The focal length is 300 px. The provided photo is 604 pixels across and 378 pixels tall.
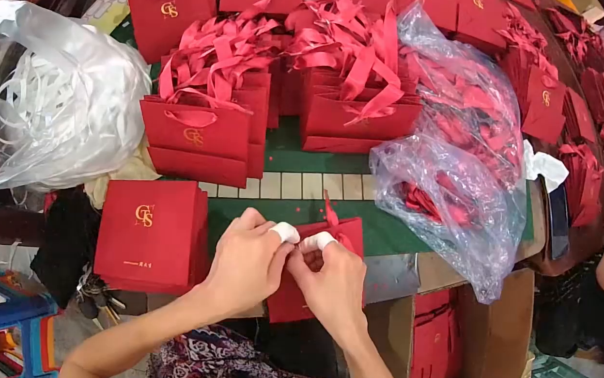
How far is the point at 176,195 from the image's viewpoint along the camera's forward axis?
0.377 meters

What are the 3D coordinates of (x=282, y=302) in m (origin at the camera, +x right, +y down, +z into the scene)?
(-0.025, 0.159, 0.398)

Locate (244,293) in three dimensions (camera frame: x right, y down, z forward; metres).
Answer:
(-0.057, 0.108, 0.290)

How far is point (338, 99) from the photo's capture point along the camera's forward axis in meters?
0.338

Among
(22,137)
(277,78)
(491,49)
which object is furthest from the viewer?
(491,49)

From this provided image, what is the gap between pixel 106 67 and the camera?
0.287 m

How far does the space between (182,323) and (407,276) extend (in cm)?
33.3

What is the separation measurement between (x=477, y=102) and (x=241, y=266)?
1.358 feet

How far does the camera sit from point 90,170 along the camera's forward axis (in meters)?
0.299

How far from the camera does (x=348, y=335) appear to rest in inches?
12.16

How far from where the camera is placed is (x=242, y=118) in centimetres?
33.9

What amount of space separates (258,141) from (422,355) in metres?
0.720

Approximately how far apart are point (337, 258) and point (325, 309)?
0.060 meters

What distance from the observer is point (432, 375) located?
691 millimetres

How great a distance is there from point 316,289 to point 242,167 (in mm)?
188

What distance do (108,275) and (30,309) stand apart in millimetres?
565

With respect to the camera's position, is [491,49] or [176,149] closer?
[176,149]

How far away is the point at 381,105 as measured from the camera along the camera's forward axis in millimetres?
313

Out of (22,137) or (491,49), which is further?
(491,49)

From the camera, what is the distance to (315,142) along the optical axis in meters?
0.405

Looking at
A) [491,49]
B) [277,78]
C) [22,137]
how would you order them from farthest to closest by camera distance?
[491,49], [277,78], [22,137]

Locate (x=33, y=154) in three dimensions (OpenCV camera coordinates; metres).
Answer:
(-0.269, -0.032, 0.210)
